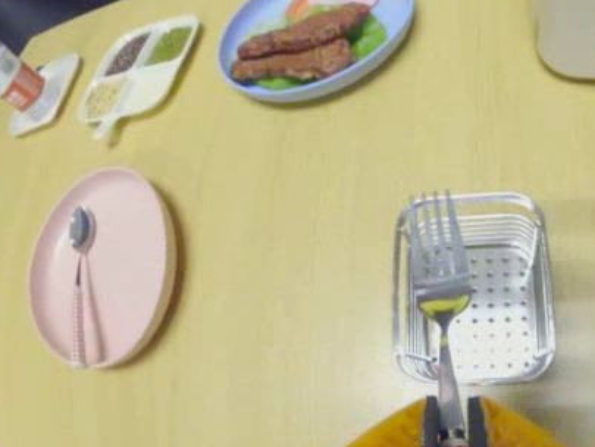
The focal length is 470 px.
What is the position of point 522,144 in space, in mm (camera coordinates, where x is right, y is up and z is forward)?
(167, 69, 324)

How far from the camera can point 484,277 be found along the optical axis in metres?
0.296

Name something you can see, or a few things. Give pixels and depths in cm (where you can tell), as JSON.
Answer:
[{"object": "pink plate", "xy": [134, 262], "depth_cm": 43.0}, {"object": "spoon", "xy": [80, 284], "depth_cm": 45.2}, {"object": "wire cutlery holder", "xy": [523, 291]}, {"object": "metal fork", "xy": [441, 277]}, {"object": "small divided tray", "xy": [141, 63], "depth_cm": 54.6}]

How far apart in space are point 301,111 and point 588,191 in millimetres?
264

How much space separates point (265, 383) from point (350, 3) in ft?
1.331

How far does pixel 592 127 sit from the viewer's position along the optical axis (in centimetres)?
30.3

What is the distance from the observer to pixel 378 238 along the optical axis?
1.139 ft

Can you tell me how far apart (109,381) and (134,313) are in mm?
84

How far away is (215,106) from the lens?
1.573ft

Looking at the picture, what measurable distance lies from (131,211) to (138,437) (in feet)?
0.789

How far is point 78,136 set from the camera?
0.568 m

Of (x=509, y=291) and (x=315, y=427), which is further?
(x=315, y=427)

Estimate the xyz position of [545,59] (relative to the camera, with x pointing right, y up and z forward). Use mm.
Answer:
(192, 154, 321)

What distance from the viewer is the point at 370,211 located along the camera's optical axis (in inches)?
14.12

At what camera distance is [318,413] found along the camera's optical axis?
31.5cm

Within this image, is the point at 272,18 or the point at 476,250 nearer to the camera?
the point at 476,250

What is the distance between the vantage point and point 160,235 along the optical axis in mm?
421

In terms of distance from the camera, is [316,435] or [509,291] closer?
[509,291]
